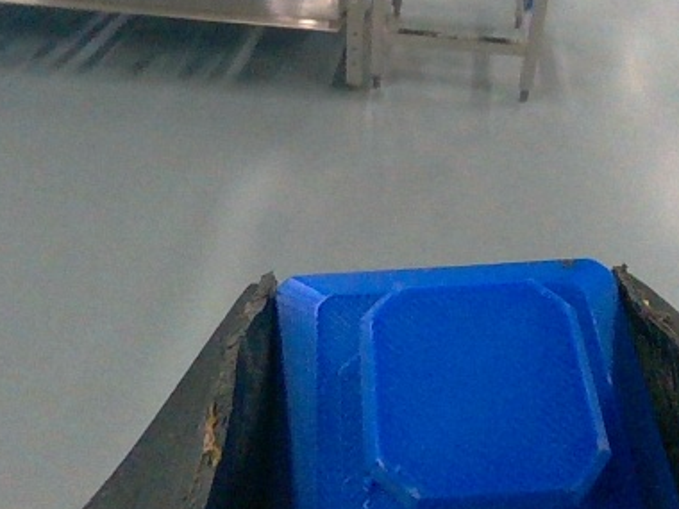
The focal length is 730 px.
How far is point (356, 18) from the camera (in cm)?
213.8
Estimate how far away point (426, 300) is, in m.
0.082
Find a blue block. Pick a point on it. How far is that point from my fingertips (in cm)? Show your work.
Where the fingertips would meet: pixel (441, 312), depth: about 10.0 cm
Blue block: pixel (472, 411), depth: about 7.4 cm
Forward = object depth - fingertip depth = 7.4 - 10.0 = -2.6 cm
Right of the fingertips: about 0.1 cm
Down from the fingertips: about 0.4 cm
Total distance = sqrt(forward^2 + right^2 + down^2) = sqrt((-2.6)^2 + 0.1^2 + 0.4^2) = 2.6 cm
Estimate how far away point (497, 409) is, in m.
0.075
